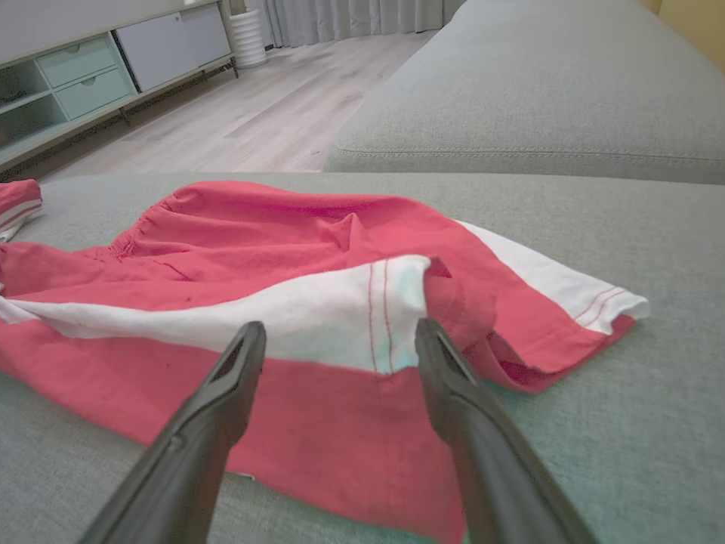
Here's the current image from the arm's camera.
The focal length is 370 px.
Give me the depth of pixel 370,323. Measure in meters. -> approximately 0.114 meters
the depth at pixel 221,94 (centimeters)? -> approximately 248.5 centimeters
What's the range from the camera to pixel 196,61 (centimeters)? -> approximately 243.8 centimeters
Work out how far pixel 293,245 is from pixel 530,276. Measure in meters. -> approximately 0.136 meters
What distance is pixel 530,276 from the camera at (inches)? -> approximately 7.8 inches
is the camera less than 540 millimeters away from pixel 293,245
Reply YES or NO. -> YES
